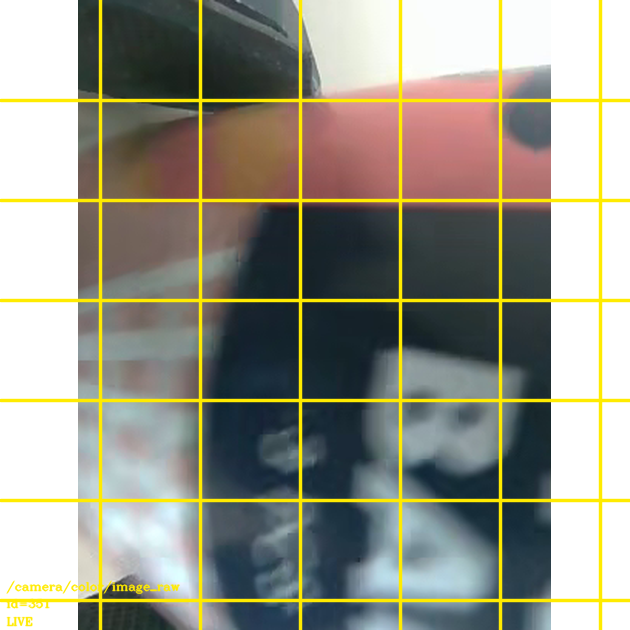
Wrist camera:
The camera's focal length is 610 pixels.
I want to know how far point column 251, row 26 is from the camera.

Point column 251, row 26 sits about 6.4 cm away.

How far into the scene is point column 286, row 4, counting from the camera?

Approximately 6.8 cm.

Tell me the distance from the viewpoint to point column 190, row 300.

Around 5.6 cm.

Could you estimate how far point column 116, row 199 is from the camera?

Depth: 6.5 cm.

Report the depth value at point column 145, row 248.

Estimated at 5.9 cm.

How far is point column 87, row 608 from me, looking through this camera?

Somewhere near 7.9 cm.

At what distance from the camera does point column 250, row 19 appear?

Its depth is about 6.4 cm.

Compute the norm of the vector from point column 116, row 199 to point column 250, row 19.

Somewhere around 2.4 cm.

